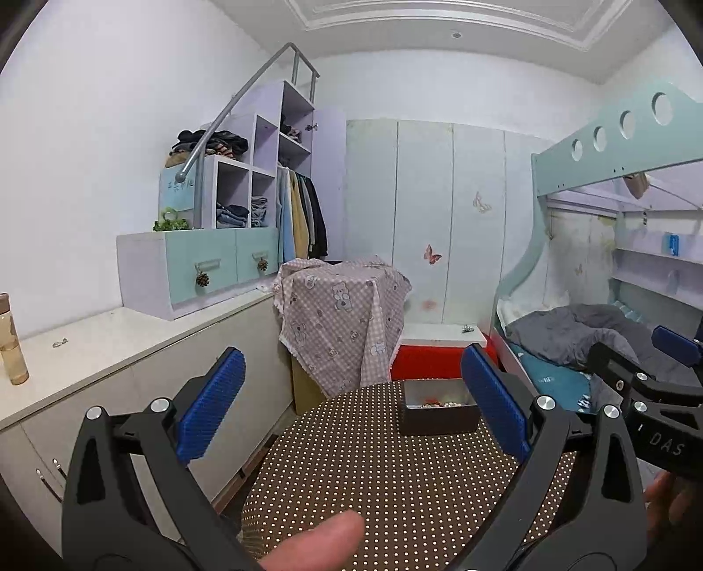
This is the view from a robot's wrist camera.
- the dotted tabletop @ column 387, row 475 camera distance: 0.32 m
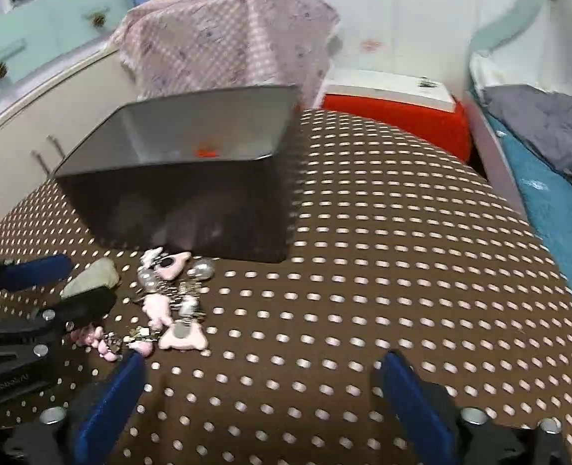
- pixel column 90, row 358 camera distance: 0.13 m
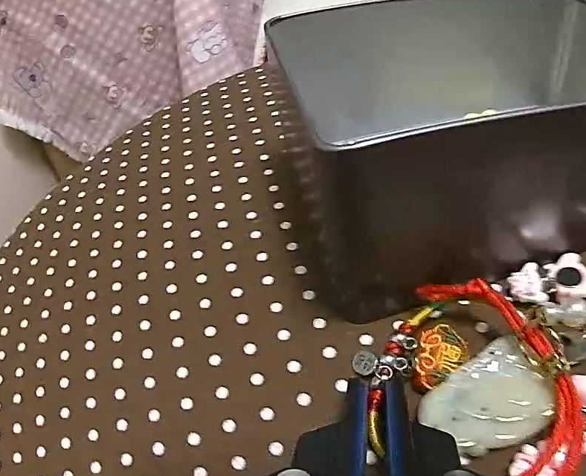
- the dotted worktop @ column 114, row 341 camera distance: 0.16 m
